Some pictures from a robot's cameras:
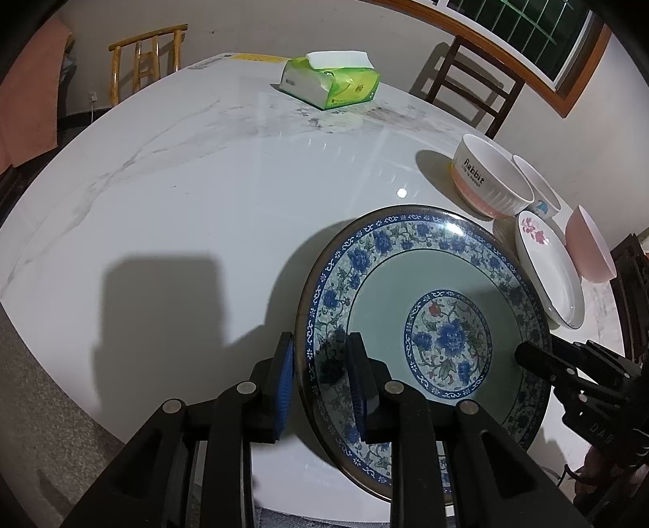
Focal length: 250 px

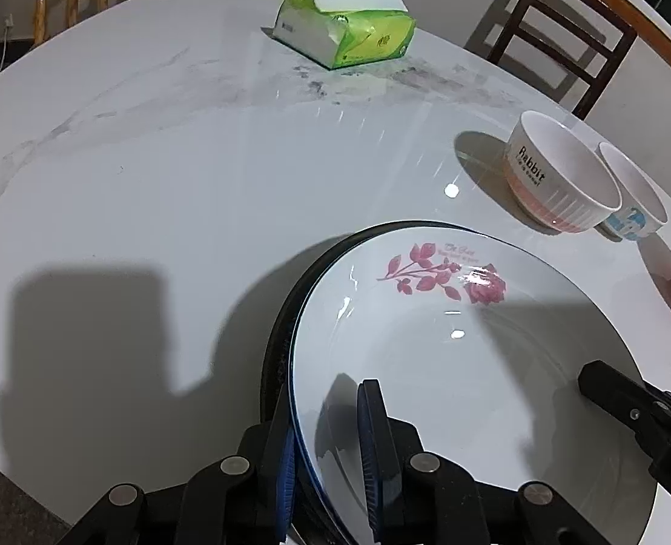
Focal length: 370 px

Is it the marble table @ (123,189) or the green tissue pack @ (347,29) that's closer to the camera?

the marble table

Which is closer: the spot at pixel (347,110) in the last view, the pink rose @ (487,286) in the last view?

the pink rose @ (487,286) in the last view

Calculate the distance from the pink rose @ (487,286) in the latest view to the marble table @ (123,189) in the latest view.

roughly 217 millimeters

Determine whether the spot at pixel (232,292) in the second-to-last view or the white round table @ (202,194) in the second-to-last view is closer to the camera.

the spot at pixel (232,292) in the second-to-last view

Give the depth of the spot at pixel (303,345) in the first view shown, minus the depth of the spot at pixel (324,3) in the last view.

-185 millimeters

